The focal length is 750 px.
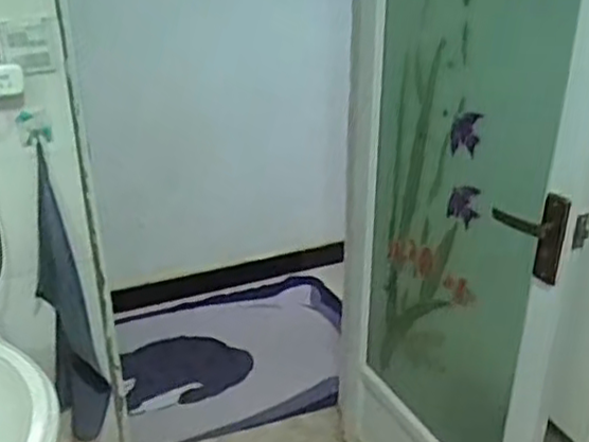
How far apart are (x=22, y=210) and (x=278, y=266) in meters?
1.54

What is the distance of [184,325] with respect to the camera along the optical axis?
96.45 inches

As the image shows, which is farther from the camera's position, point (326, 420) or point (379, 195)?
point (326, 420)

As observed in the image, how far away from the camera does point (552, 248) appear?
114.6cm

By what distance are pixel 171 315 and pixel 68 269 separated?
109.8 cm

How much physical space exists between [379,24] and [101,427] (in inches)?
39.84

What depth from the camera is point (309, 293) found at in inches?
102.34

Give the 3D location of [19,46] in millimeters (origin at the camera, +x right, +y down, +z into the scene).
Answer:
(-449, -286, 1191)

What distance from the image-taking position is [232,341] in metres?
2.44

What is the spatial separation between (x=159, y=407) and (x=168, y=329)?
0.43 m

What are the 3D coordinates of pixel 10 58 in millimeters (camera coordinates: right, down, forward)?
(-467, -267, 1196)

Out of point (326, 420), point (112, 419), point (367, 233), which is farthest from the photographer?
point (326, 420)

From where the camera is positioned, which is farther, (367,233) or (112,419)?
(367,233)

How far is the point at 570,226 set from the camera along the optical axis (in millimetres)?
1108

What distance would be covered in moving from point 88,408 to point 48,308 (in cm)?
25.5

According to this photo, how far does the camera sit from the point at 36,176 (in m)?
1.29

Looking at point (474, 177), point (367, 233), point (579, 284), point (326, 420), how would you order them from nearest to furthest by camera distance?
1. point (579, 284)
2. point (474, 177)
3. point (367, 233)
4. point (326, 420)

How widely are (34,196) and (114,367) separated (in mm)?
464

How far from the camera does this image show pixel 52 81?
1.25m

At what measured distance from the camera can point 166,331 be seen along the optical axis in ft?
8.02

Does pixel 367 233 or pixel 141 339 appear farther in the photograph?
pixel 141 339

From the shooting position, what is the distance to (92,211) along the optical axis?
1.39 m

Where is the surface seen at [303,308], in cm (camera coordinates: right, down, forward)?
(2.9, 29.9, 254.2)
